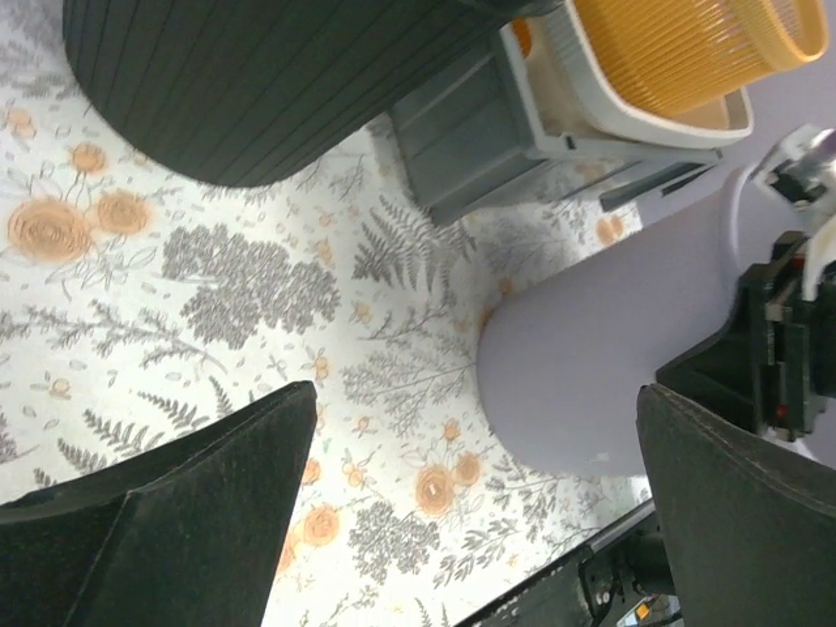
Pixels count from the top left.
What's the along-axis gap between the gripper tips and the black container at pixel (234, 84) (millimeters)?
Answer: 204 millimeters
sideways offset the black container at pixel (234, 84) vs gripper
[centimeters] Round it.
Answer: left 13 centimeters
